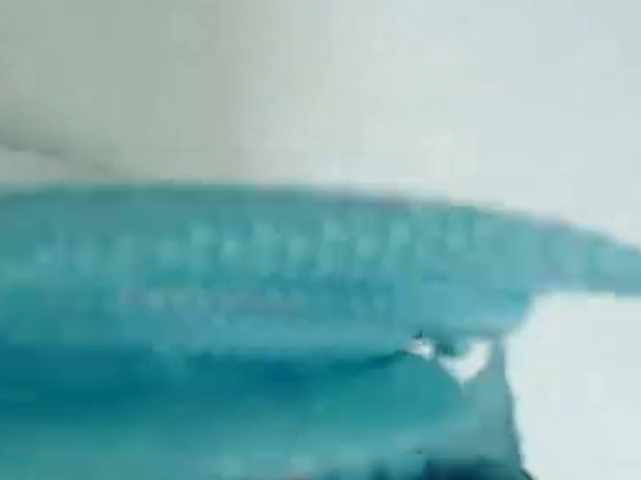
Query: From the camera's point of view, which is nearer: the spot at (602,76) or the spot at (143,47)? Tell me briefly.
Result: The spot at (143,47), I think.
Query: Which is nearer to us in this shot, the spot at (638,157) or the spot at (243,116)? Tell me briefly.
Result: The spot at (243,116), by the look of it.
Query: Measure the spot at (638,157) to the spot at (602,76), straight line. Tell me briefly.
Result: Just about 1.5 inches.
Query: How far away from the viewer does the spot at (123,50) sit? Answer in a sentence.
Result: The spot at (123,50) sits about 10.6 inches away.
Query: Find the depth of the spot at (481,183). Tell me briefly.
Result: Estimated at 12.2 inches.
